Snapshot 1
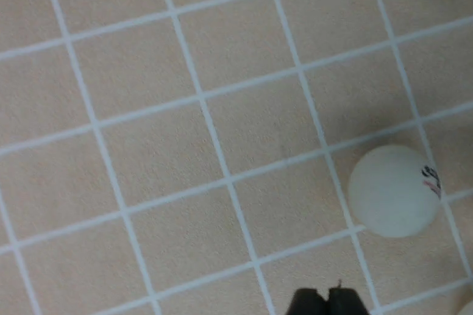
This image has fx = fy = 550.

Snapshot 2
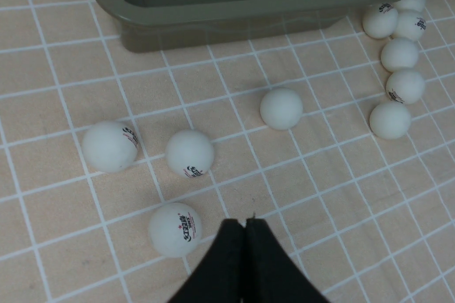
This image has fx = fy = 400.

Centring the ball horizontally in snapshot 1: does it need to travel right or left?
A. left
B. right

A

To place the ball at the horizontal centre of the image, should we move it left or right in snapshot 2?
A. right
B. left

A

